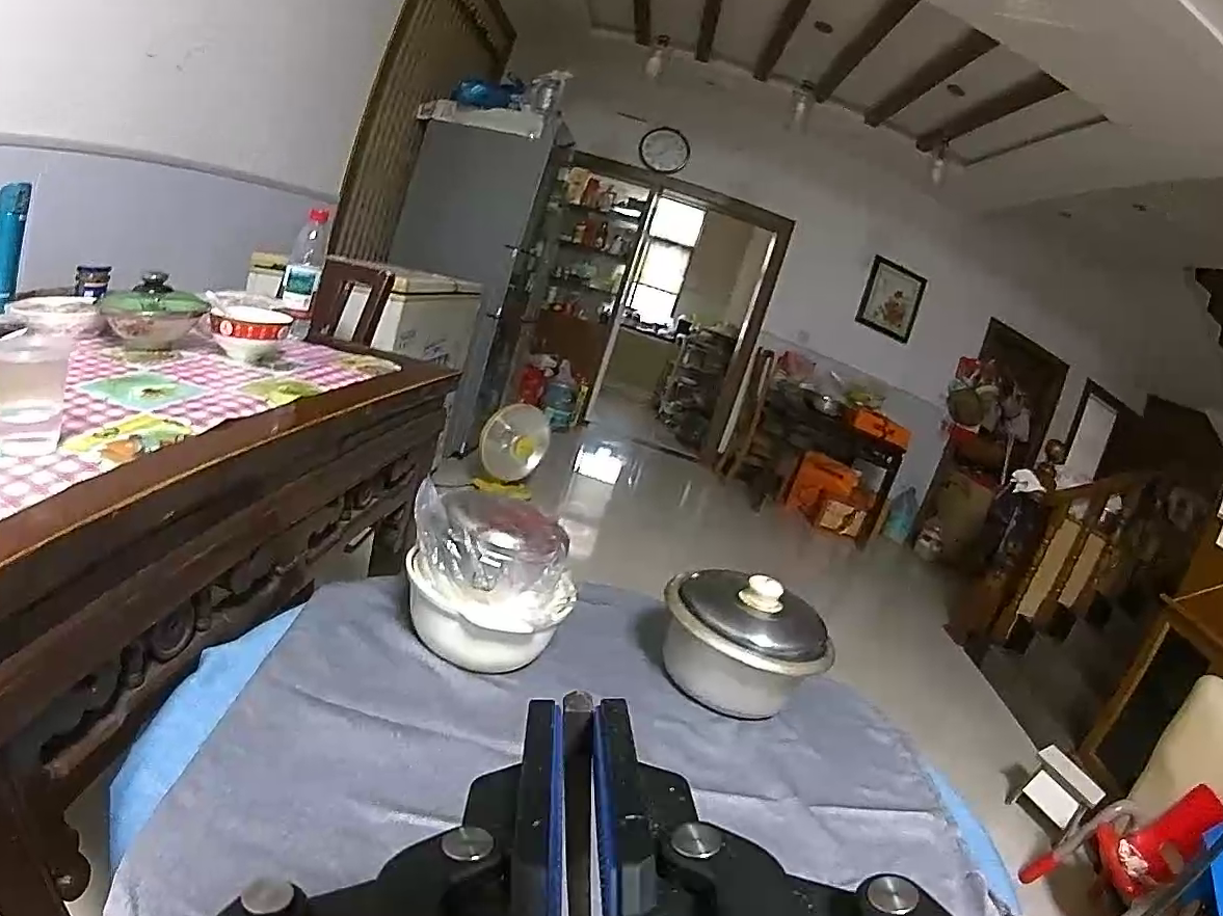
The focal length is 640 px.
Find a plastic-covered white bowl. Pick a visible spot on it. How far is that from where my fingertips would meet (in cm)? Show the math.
Where the fingertips would meet: pixel (564, 720), depth ~ 13.1 cm
Plastic-covered white bowl: pixel (487, 605), depth ~ 60.4 cm
Forward = object depth - fingertip depth = 60.4 - 13.1 = 47.3 cm
Right of the fingertips ~ -7.4 cm
Down from the fingertips ~ 1.5 cm
Total distance = sqrt(forward**2 + right**2 + down**2) = sqrt(47.3**2 + (-7.4)**2 + 1.5**2) = 47.9 cm
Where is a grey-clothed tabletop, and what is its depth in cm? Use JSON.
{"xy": [361, 756], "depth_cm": 49.0}
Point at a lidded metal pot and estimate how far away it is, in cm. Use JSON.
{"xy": [742, 647], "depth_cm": 66.5}
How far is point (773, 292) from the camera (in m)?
4.293
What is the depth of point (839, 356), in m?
4.374
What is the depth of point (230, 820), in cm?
38.2
